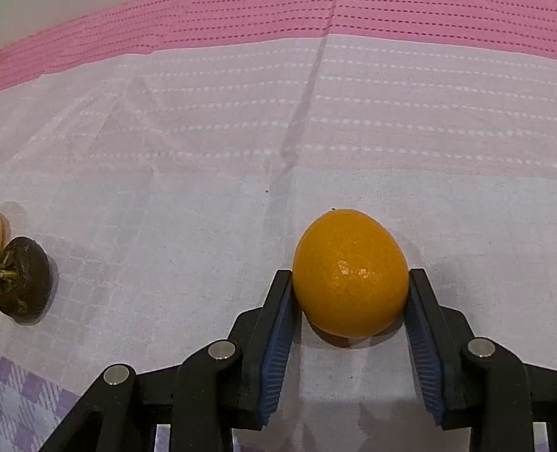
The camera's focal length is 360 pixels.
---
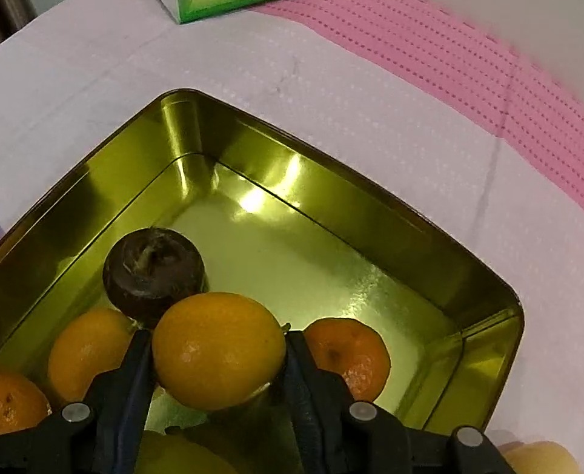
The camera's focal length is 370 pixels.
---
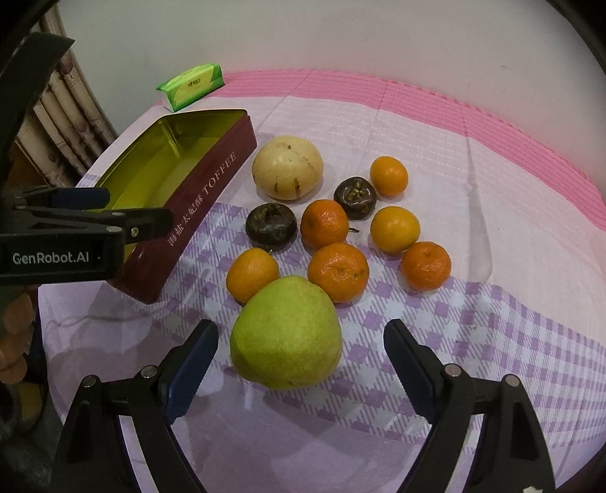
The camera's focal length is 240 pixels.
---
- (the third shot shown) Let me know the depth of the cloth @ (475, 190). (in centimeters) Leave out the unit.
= 21.7
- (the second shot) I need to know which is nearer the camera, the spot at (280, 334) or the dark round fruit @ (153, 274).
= spot at (280, 334)
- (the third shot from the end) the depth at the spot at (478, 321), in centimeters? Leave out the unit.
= 10.6
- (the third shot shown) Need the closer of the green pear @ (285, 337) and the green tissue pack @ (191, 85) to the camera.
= green pear
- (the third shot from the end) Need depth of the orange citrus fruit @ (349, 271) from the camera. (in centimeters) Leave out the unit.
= 9.7
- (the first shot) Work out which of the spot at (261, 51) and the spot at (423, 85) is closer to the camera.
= spot at (423, 85)
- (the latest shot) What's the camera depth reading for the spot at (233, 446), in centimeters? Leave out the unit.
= 12.0
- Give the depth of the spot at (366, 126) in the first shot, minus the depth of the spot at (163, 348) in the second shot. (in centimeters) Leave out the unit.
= 7.2
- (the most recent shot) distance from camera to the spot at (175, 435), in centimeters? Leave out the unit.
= 12.3
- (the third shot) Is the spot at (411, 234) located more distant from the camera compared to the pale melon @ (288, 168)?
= no
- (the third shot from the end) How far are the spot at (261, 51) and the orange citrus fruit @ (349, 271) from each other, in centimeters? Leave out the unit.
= 18.6
